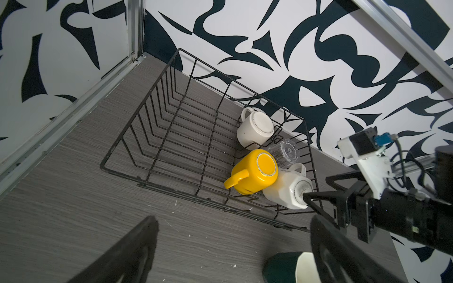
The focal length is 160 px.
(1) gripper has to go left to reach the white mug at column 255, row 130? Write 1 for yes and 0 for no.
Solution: 0
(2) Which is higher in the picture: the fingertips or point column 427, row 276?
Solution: The fingertips.
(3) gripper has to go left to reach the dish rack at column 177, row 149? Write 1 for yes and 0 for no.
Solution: 1
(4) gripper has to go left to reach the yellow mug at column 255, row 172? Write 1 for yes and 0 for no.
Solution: 0
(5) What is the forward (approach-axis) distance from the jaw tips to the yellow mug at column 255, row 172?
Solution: Approximately 19.3 cm.
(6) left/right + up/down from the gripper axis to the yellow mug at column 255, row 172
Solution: Right 5.0 cm; down 11.8 cm.
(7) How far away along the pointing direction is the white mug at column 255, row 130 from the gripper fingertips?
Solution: Approximately 32.1 cm.
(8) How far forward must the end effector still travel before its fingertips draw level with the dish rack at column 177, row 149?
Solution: Approximately 27.4 cm.
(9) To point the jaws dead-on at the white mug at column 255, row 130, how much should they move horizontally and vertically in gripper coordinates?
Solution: Right 6.6 cm; down 8.9 cm.
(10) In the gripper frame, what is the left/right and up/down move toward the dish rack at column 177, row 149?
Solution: Left 13.4 cm; down 11.7 cm.
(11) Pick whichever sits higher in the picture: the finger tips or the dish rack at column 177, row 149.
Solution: The dish rack at column 177, row 149.
